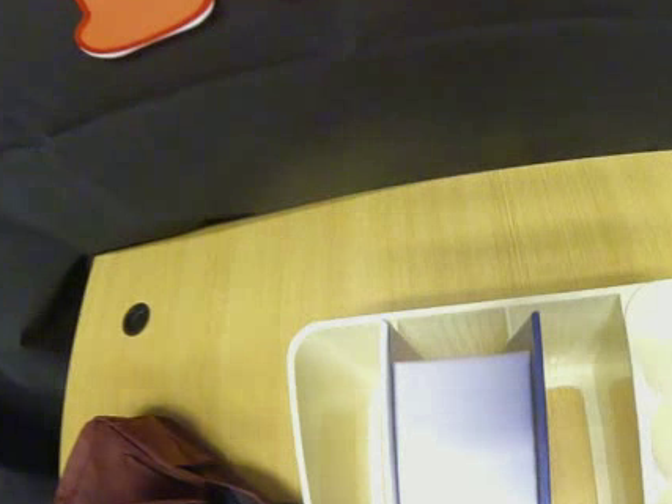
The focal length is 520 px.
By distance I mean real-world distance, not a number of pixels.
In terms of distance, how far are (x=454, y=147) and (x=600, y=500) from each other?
42.4 centimetres

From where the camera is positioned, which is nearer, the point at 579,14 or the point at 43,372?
the point at 579,14

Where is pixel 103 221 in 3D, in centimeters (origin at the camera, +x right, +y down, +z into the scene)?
(-32.6, -5.6, 64.8)

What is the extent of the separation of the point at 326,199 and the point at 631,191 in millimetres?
377

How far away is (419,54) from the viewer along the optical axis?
366 millimetres

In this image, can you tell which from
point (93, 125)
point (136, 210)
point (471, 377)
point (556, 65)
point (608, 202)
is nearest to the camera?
point (471, 377)

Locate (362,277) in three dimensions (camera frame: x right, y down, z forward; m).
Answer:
(0.031, 0.034, 0.591)

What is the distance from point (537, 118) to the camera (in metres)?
0.45

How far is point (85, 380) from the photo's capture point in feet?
2.27

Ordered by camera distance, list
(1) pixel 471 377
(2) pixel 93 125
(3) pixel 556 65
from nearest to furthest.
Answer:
1. (1) pixel 471 377
2. (3) pixel 556 65
3. (2) pixel 93 125

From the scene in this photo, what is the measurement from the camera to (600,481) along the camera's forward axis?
0.37 meters

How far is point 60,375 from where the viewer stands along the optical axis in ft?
2.31

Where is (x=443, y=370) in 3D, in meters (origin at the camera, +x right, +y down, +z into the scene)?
(0.026, 0.033, 0.119)

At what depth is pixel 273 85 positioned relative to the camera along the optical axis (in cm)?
40.4

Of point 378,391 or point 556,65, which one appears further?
point 378,391

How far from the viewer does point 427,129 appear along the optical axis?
18.79 inches

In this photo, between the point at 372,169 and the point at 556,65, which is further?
the point at 372,169

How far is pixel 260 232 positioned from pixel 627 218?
46.9cm

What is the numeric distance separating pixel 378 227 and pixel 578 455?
377 mm

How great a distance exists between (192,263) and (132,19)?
452mm

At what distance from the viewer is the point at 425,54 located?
0.36 meters

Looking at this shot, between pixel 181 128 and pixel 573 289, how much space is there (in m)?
0.44

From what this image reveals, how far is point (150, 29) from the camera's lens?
323 millimetres
